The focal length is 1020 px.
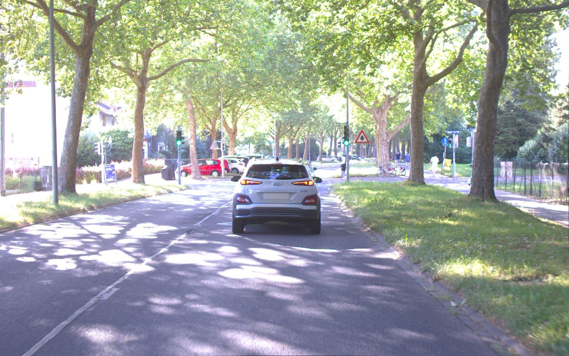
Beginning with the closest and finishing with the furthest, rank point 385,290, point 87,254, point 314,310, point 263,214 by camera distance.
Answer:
point 314,310, point 385,290, point 87,254, point 263,214

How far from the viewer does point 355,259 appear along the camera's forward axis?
1555cm

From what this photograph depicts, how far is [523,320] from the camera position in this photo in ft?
28.9

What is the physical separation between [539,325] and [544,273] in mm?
3738

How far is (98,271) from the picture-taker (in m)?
13.7

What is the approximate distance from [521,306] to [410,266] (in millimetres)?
5253

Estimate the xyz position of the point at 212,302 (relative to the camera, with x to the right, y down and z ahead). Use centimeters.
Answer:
(-75, 137, 1091)

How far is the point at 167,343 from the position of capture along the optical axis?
27.9 feet

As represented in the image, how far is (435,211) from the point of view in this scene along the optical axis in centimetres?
2505

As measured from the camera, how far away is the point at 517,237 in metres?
17.2

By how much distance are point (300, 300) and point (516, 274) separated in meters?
2.83

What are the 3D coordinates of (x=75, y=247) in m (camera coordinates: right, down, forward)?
(-3.51, 1.23, 17.22)

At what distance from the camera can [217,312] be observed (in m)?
10.1

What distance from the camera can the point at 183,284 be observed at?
12222 mm

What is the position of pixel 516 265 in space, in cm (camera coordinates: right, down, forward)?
(297, 115, 1287)

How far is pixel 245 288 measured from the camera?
1205 centimetres

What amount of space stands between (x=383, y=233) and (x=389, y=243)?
6.25 ft

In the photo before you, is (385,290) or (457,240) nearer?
(385,290)

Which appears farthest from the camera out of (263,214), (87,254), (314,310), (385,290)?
(263,214)

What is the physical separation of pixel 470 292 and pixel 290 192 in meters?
9.36

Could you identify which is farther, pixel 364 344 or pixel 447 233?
pixel 447 233

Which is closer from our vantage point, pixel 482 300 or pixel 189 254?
pixel 482 300

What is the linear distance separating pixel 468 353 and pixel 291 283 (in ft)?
15.3
